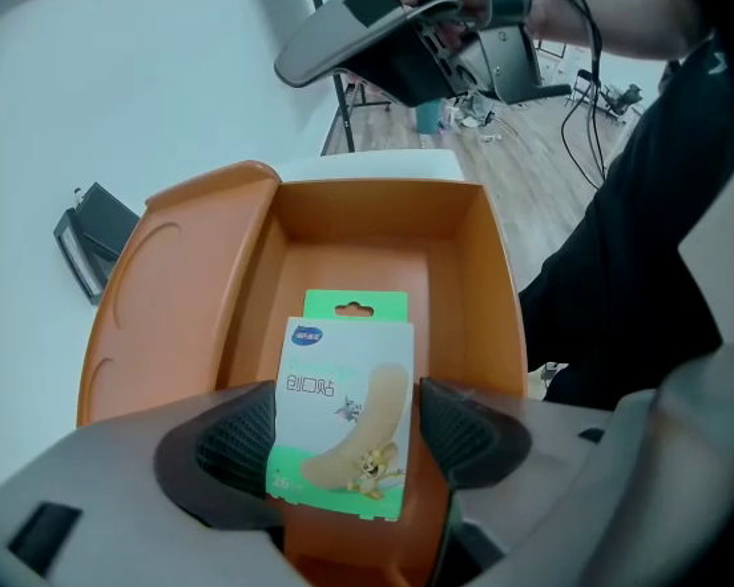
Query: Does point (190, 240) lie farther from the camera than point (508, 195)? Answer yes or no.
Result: no
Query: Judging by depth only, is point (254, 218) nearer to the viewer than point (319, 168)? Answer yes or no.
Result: yes
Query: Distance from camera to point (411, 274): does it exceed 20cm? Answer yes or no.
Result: no
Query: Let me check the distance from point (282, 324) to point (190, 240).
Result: 9.1cm
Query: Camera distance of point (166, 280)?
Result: 9.9cm
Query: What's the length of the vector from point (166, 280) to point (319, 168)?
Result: 21.6cm
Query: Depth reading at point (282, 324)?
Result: 13.9cm
